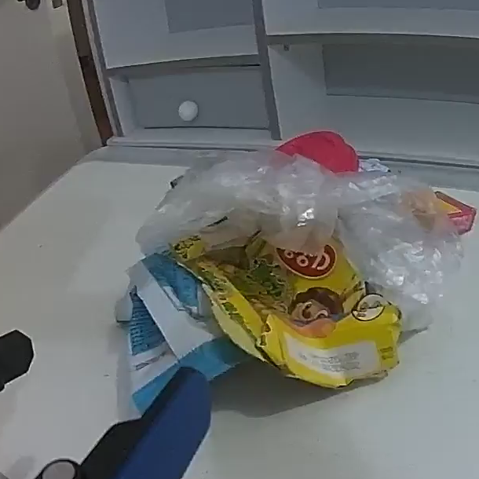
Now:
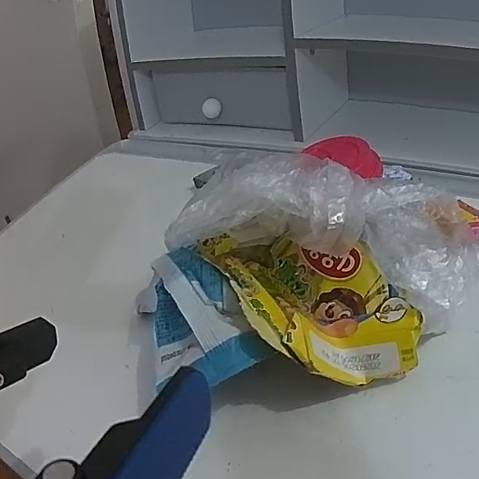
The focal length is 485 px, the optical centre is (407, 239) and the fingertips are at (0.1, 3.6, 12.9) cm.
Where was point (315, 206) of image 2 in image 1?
[284, 203]
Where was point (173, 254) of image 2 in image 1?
[146, 260]
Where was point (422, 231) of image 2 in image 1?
[398, 224]
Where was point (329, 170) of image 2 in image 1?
[299, 166]
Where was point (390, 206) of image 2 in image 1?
[363, 199]
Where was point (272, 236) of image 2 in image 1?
[245, 237]
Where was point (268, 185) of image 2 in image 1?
[235, 184]
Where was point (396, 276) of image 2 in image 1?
[371, 272]
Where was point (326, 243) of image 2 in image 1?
[297, 240]
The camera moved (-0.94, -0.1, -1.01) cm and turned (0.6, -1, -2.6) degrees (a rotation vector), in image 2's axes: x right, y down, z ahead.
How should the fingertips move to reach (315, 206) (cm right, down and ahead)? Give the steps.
Same point in image 1: (284, 203)
Lens distortion: too large to triangulate
Estimated depth ≈ 27.0 cm
Right of the camera = (x - centre x) × depth / focal length = (315 - 407) × 27.0 / 485 = -5.1 cm
Down from the camera = (y - centre y) × depth / focal length = (206 - 239) × 27.0 / 485 = -1.8 cm
Offset = (right, down, depth) - fingertips = (-5.1, -1.8, 27.0) - (0.1, 3.6, 12.9) = (-5.2, -5.4, 14.1) cm
Between the fingers? no
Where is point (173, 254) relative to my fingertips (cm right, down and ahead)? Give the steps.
Same point in image 1: (146, 260)
Lens distortion: too large to triangulate
Estimated depth ≈ 29.6 cm
Right of the camera ≈ -15.6 cm
Down from the camera ≈ 1.1 cm
Offset = (right, down, depth) - fingertips = (-15.6, 1.1, 29.6) - (0.1, 3.6, 12.9) = (-15.7, -2.5, 16.7) cm
Between the fingers? no
